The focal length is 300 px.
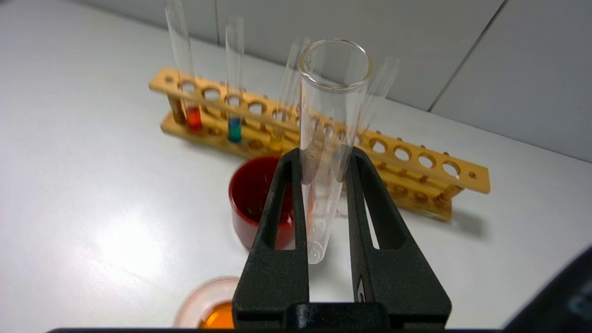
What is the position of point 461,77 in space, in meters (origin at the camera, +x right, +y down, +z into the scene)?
(0.257, -0.145, 0.471)

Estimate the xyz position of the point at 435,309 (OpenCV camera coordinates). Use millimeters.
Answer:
(35, 35, 76)

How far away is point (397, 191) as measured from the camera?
0.408 metres

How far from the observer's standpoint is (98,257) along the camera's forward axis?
314 mm

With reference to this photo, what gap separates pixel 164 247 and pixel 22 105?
300 mm

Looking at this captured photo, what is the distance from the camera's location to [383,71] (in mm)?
497

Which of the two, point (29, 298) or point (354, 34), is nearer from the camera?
point (29, 298)

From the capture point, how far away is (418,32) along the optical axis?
1.435ft

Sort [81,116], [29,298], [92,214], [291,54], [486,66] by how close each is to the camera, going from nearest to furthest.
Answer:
[29,298], [92,214], [81,116], [486,66], [291,54]

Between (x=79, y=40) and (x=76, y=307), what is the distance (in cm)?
44.5

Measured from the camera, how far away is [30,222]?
1.063 ft

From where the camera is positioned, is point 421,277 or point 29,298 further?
point 29,298

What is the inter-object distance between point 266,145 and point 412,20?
0.900ft

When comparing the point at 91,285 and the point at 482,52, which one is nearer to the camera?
the point at 91,285

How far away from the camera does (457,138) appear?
50.8 cm

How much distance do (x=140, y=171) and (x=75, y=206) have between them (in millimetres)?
78

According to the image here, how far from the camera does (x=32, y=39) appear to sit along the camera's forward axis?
492mm

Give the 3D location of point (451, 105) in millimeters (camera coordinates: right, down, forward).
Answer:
(263, -111, 514)

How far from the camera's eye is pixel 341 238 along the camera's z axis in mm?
370

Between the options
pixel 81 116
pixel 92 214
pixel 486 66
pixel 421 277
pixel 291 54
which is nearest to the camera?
pixel 421 277

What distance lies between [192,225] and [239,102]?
15.4 centimetres

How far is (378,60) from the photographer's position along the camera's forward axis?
1.608ft

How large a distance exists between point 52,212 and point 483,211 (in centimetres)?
55.0
